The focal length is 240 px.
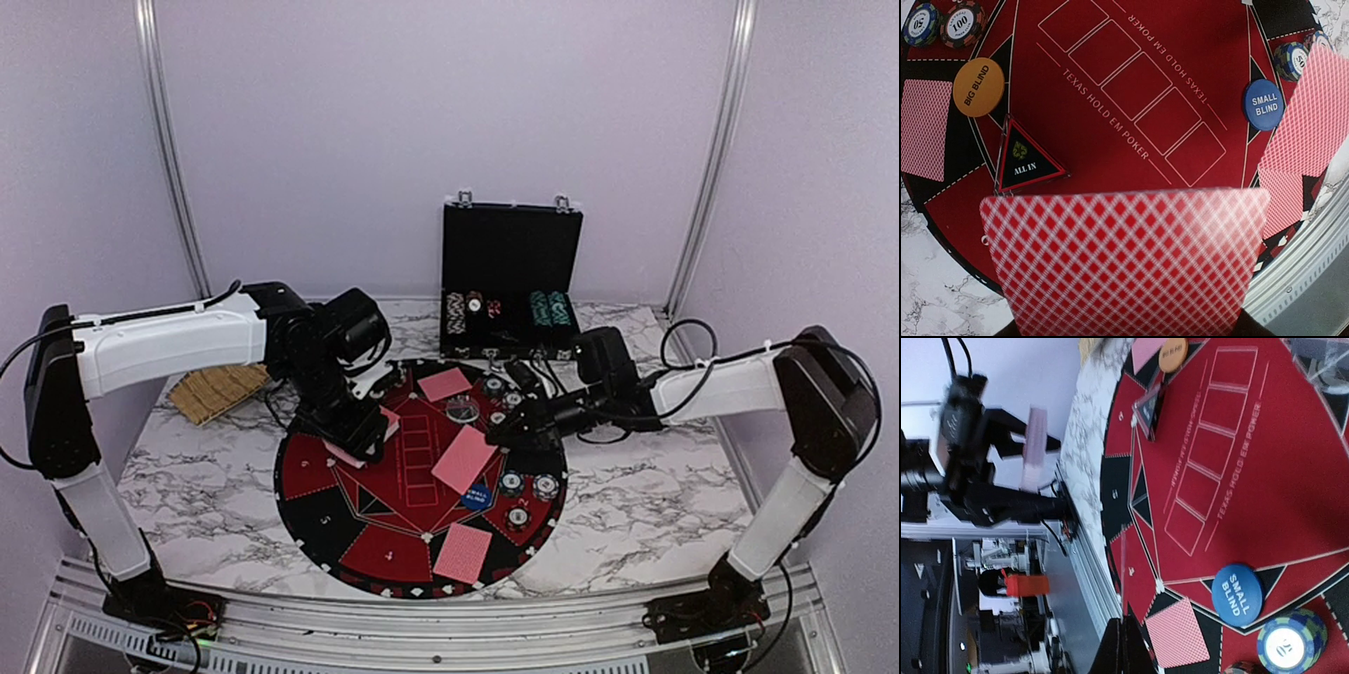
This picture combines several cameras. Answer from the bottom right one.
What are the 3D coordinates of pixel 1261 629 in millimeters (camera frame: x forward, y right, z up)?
(135, 100, -89)

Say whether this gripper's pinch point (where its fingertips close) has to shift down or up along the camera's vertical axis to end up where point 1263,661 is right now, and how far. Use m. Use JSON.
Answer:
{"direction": "down", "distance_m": 0.046}

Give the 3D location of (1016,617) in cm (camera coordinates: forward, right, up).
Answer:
(303.3, -149.8, -165.0)

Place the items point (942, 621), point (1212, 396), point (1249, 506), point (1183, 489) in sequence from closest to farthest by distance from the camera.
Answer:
point (1249, 506), point (1212, 396), point (1183, 489), point (942, 621)

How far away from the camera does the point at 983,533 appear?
0.803m

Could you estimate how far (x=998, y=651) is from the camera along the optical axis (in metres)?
2.678

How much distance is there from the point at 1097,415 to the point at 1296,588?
418 mm

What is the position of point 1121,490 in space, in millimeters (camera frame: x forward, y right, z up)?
(336, 4, 19)

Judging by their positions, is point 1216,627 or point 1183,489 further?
point 1183,489

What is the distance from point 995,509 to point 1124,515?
0.564ft

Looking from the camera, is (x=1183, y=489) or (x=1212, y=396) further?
(x=1183, y=489)

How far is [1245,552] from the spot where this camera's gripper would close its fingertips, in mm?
111

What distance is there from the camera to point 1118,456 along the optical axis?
34.8 centimetres

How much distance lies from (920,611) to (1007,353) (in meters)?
5.010

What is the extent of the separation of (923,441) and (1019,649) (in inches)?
143.96

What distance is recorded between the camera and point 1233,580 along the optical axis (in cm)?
16.0

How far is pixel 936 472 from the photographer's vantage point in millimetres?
184

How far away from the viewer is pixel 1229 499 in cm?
17.3

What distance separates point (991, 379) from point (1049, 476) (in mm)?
375

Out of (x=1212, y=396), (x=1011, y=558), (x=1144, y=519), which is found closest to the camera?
(x=1212, y=396)

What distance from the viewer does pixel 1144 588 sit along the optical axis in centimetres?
27.2

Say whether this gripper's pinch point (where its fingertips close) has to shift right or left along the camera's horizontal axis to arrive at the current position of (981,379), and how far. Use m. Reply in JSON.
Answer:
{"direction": "left", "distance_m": 0.094}

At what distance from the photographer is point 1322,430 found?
4.06 inches

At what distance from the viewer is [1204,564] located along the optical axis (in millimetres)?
192

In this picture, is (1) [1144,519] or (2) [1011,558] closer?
(1) [1144,519]

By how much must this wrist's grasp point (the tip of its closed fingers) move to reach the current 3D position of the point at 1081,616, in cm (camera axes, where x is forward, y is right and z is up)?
(40.8, -8.7, -20.3)

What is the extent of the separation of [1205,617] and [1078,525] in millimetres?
373
